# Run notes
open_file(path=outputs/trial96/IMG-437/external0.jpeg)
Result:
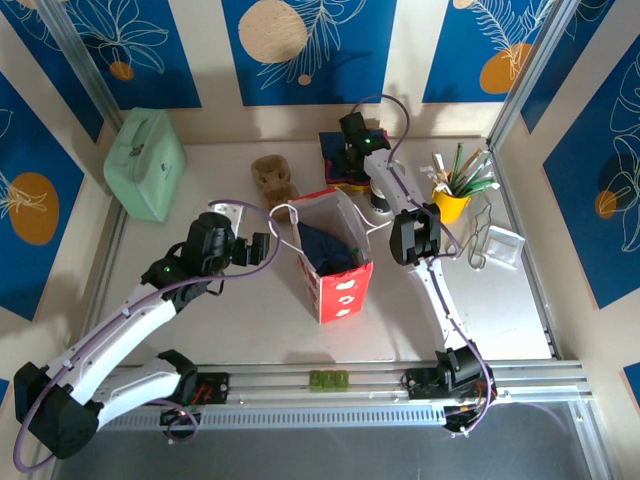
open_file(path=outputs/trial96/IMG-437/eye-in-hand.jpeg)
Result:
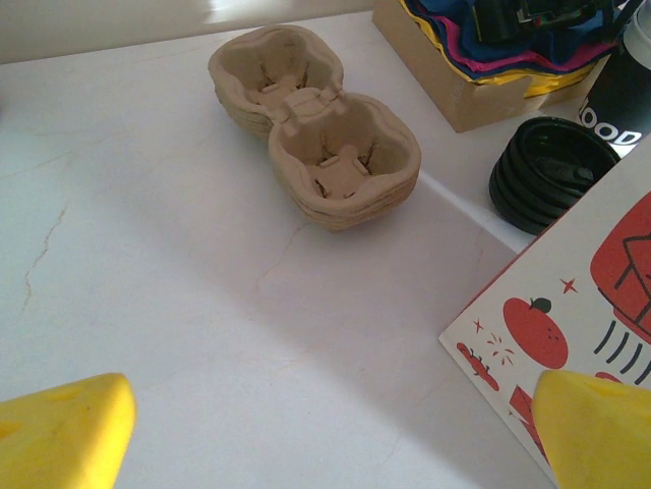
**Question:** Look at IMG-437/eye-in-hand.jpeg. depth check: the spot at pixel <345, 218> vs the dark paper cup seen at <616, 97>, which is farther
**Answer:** the dark paper cup seen at <616, 97>

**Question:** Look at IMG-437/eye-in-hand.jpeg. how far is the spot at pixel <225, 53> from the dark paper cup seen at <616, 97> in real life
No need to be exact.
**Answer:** 35 cm

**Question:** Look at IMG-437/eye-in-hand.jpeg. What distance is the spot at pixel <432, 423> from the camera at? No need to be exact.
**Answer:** 27 cm

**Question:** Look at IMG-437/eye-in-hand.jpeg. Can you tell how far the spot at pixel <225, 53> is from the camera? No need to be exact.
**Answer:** 36 cm

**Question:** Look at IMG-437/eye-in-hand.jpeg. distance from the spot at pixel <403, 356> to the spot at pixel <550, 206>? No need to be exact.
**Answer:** 16 cm

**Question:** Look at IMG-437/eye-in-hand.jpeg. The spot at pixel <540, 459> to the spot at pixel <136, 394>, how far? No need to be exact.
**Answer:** 28 cm

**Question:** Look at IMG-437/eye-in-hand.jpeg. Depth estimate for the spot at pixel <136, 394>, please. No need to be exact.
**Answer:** 28 cm

